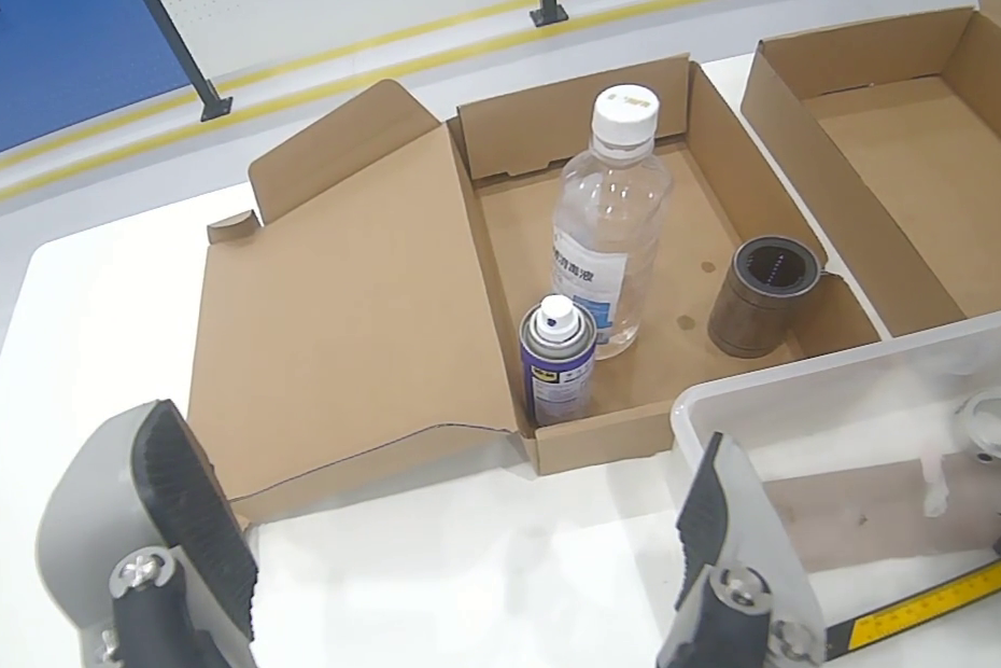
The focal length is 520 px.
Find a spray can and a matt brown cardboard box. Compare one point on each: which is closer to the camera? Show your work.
Spray can: at (555, 332), depth ≈ 28.2 cm
Matt brown cardboard box: at (354, 351), depth ≈ 38.3 cm
Depths: 28.2 < 38.3
Closer: spray can
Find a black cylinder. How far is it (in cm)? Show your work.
Location: (775, 273)
Opposite edges: (725, 352), (792, 241)
Apparent span = √((792 − 725)² + (352 − 241)²) = 130 px
Physical span ≈ 8.2 cm
Distance from the camera = focal length × physical span ÷ apparent span = 520 × 8.2 ÷ 130 = 32.8 cm
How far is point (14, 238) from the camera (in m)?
2.118
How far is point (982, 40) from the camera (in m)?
0.403
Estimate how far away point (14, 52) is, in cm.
197.7
